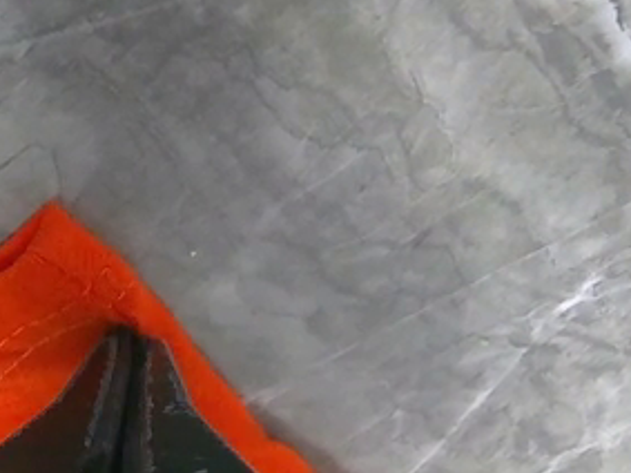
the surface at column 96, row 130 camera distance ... 128 mm
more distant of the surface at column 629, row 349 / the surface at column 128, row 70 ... the surface at column 629, row 349
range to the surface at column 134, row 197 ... 136 mm
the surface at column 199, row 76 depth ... 129 mm
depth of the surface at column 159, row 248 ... 142 mm
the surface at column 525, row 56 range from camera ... 148 mm
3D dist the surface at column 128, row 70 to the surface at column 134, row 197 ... 21 mm
